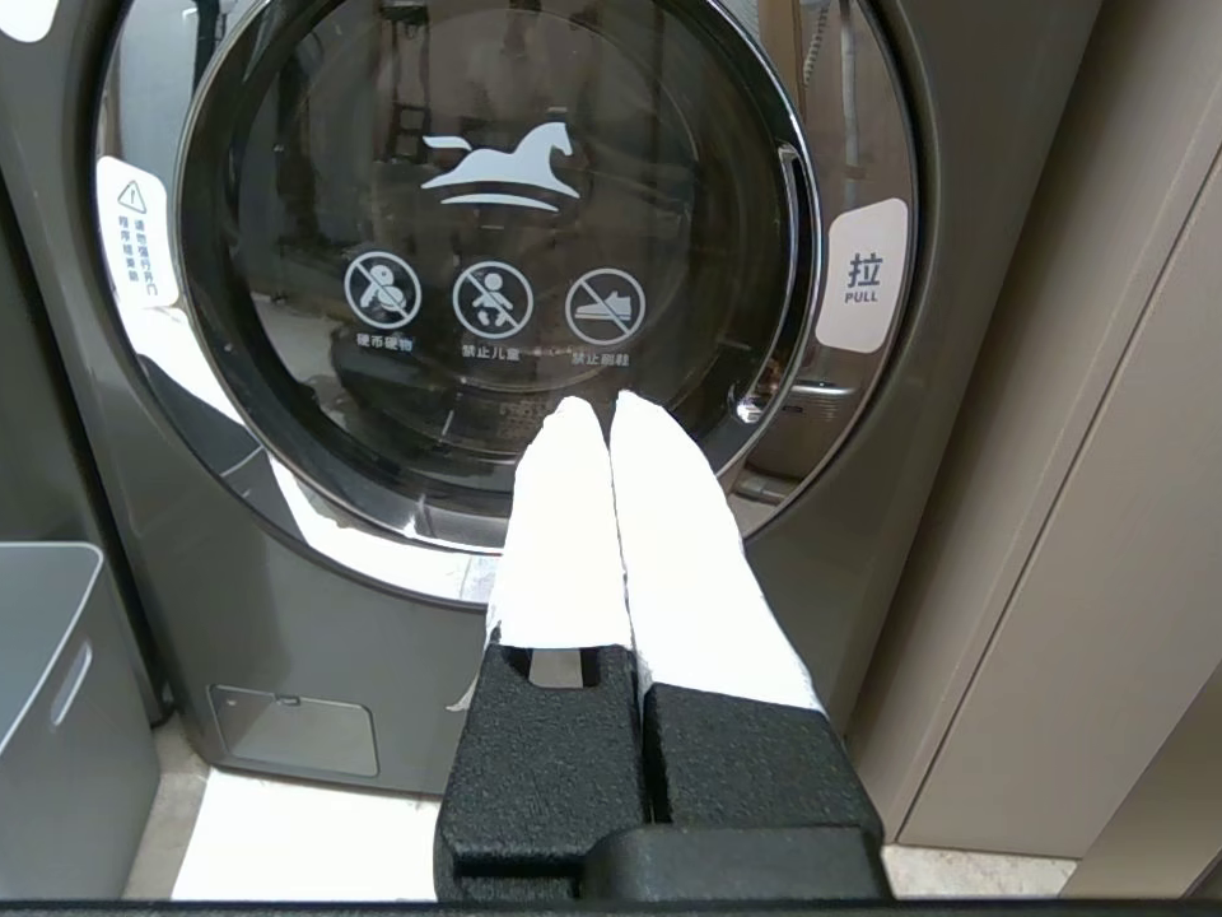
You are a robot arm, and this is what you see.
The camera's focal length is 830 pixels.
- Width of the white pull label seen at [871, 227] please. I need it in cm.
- 4.9 cm
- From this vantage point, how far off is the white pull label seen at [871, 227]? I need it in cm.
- 50.6 cm
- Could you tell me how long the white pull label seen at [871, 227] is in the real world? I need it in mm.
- 93 mm
